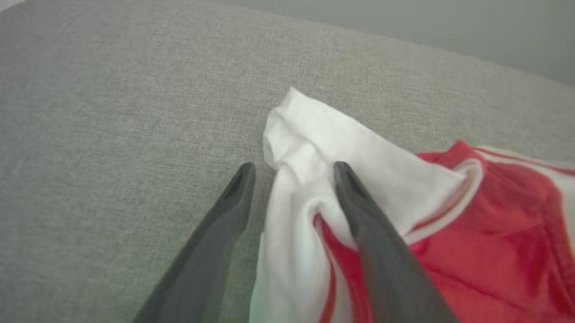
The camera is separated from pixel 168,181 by 10.7 cm.
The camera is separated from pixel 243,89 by 13.2 cm.
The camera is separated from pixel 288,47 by 15.1 cm.
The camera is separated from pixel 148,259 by 9.4 cm.
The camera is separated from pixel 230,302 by 9.1 cm.
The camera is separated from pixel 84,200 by 10.1 cm.
